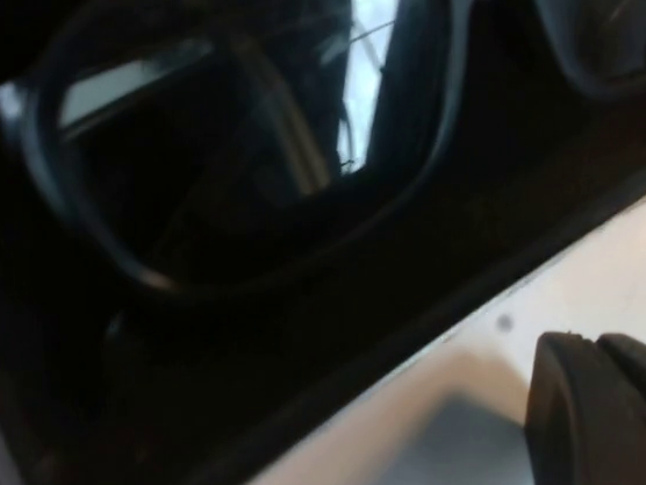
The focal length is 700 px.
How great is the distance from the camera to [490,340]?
13.2cm

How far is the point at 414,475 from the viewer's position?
0.120 metres

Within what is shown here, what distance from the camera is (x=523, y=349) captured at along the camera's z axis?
5.26 inches

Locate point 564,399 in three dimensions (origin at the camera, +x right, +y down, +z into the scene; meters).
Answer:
(0.032, 0.021, 0.093)

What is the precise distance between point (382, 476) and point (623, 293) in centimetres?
6.5

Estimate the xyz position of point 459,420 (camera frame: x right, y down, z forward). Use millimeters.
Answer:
(24, 32, 125)

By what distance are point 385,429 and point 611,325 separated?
0.179 feet

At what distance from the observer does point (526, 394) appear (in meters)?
0.132

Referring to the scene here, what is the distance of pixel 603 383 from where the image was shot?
9.4 centimetres

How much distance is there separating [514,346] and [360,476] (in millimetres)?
39

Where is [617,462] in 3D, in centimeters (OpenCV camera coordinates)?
(3.0, 2.2, 7.2)

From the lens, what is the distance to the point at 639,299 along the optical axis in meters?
0.147

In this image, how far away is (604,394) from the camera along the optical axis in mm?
90

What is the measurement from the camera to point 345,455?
0.117 metres

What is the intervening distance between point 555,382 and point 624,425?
0.043ft

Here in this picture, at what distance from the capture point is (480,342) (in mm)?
131
